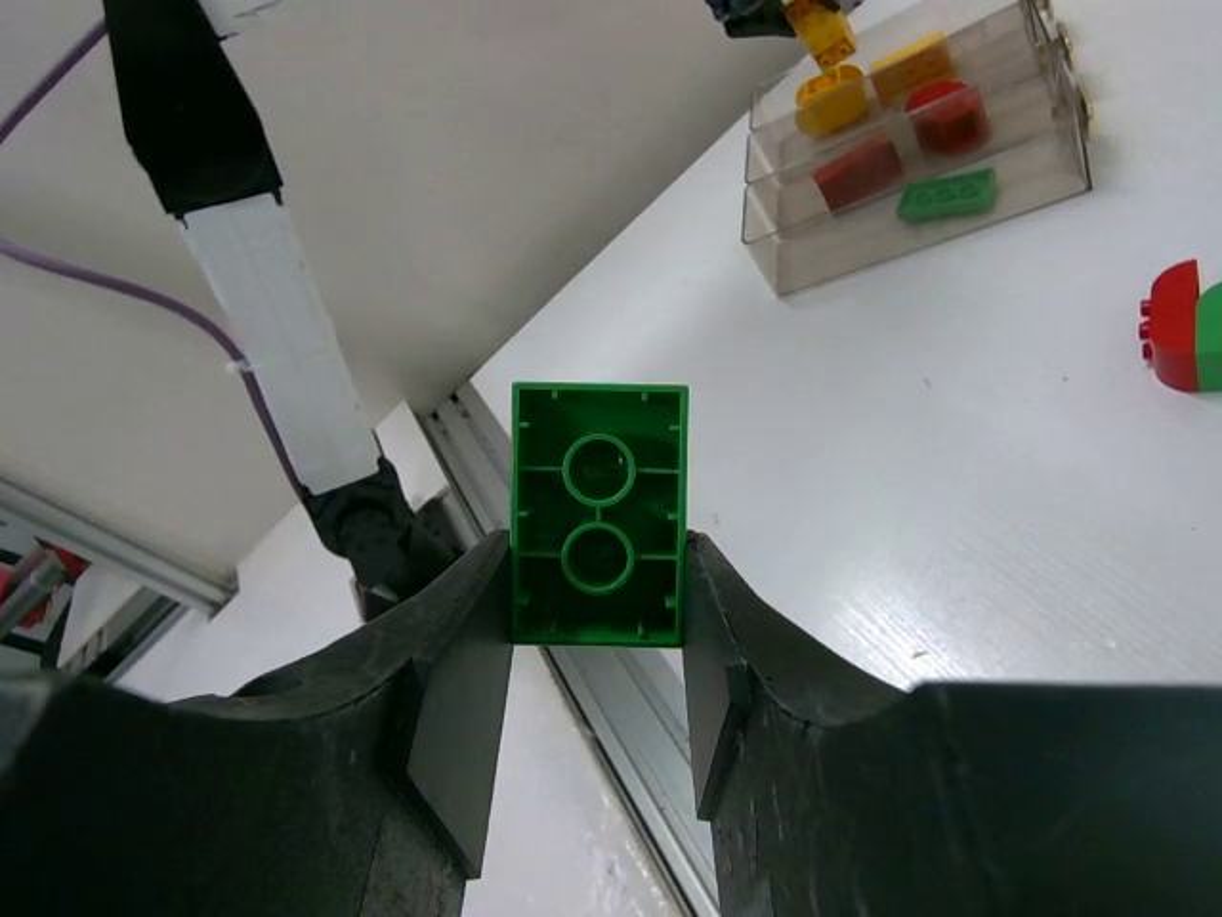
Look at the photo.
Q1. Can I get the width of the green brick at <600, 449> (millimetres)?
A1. 32 mm or so.

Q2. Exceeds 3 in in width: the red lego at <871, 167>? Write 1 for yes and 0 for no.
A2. 0

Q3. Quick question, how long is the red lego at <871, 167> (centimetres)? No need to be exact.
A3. close to 6 cm

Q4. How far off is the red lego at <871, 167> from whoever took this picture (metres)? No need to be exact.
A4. I'd say 0.58 m.

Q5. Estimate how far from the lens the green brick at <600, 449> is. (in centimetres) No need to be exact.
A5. That's 14 cm.

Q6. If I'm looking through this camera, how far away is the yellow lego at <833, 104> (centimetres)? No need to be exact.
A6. Its depth is about 66 cm.

